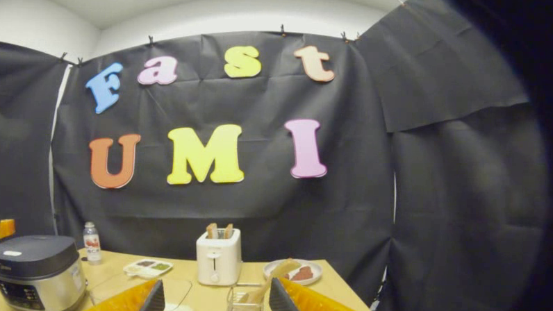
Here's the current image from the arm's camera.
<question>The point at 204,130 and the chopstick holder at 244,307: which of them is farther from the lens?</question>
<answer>point at 204,130</answer>
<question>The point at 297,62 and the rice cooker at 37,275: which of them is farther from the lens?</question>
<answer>point at 297,62</answer>
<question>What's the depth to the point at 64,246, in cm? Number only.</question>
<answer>29.4</answer>
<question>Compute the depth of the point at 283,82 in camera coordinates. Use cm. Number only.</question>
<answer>113.6</answer>
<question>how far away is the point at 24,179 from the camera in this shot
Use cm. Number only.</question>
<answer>55.9</answer>
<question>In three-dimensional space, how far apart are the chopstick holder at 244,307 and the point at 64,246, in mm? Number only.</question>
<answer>452</answer>
